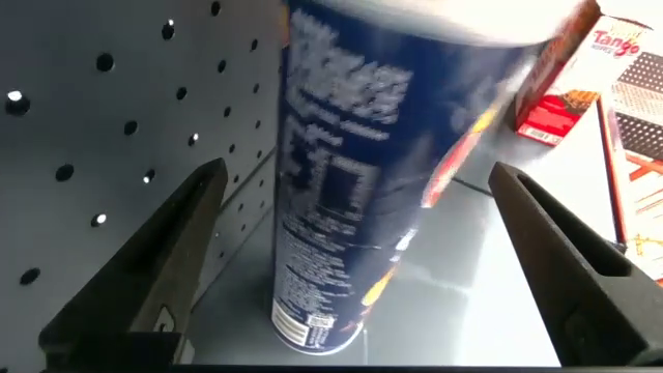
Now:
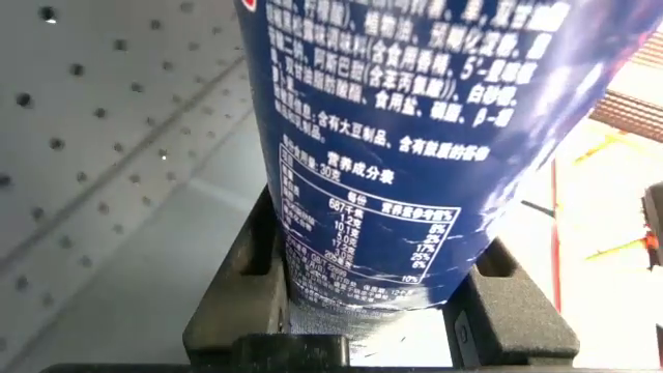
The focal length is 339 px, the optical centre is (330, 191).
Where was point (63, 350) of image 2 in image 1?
out of view
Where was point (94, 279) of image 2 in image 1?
[202, 304]
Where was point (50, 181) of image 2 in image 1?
hidden
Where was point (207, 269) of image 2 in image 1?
hidden
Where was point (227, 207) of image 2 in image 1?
hidden
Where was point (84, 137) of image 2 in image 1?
hidden
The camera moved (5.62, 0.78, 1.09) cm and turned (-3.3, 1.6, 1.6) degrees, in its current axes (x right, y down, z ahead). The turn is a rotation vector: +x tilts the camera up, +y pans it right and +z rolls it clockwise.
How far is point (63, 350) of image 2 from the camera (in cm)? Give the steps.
Same point in image 1: out of view, so can't triangulate
Depth by eye ≈ 17.4 cm
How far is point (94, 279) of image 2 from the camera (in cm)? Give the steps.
Same point in image 1: (202, 304)
Lens distortion: small
Without the rotation = (202, 304) rotated by (3.3, -1.6, -1.6) degrees = (196, 287)
Shift in x = 196 - 94 = 102 px
Pixels from centre = 196 - 330 = -134 px
Depth = (focal length × move right - pixels from centre × move ahead) / shift = (339 × 5.62 - (-134) × 1.09) / 102 = (1905.18 - (-146.06)) / 102 = 2051.24 / 102 = 20.1 cm
